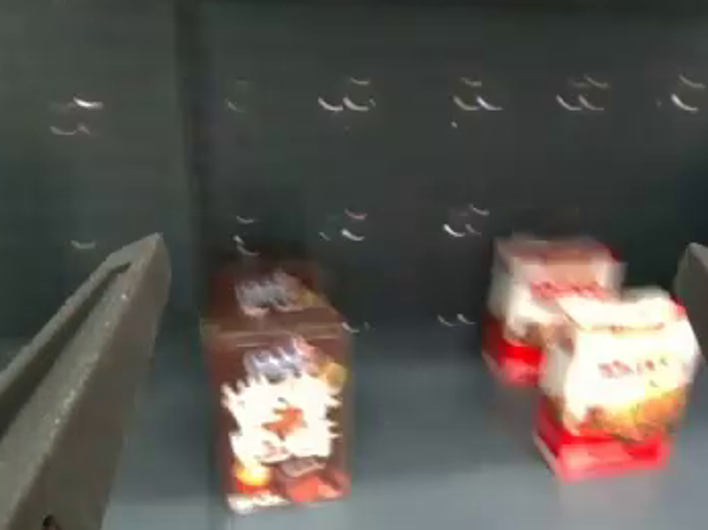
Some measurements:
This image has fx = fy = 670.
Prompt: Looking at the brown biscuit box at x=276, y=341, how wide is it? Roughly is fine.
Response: 86 mm.

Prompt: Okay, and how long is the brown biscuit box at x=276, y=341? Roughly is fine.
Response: 179 mm.

